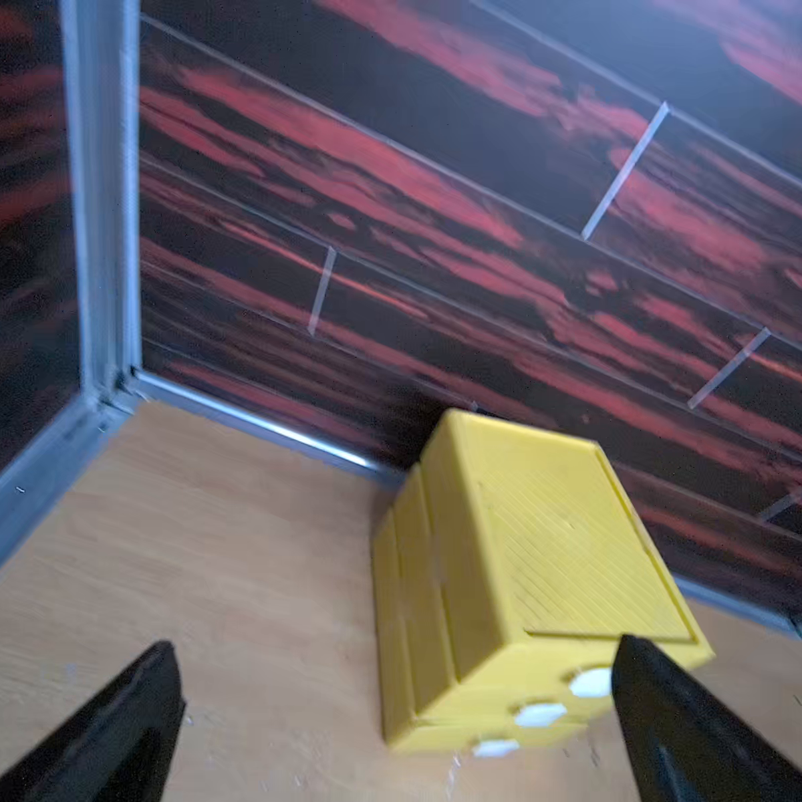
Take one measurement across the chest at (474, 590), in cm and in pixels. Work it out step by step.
True size: about 27.7 cm
Opposite edges: (377, 643), (632, 506)
Apparent size = sqrt((632 - 377)^2 + (643 - 506)^2) = 289 px
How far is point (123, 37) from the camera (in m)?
0.37
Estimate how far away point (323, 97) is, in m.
0.39
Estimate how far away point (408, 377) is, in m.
0.55
